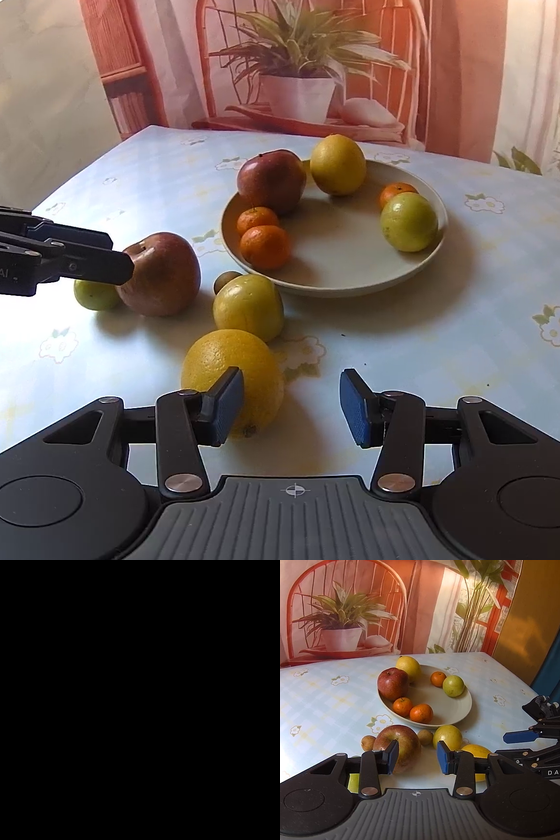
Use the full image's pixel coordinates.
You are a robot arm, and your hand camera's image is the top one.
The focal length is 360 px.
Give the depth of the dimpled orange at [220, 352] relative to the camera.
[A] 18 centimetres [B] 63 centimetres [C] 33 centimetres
[A]
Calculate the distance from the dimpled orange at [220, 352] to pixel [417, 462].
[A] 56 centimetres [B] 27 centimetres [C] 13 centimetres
[C]
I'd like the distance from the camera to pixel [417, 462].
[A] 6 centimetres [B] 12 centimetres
[A]
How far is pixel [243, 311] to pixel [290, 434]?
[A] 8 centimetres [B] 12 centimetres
[A]
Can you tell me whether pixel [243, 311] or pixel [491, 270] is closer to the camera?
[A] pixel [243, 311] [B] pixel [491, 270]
[A]
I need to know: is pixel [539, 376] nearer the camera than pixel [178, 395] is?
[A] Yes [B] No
[B]
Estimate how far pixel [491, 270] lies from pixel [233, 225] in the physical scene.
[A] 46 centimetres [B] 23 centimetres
[B]
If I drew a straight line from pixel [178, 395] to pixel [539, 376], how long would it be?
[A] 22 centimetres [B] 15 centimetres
[A]
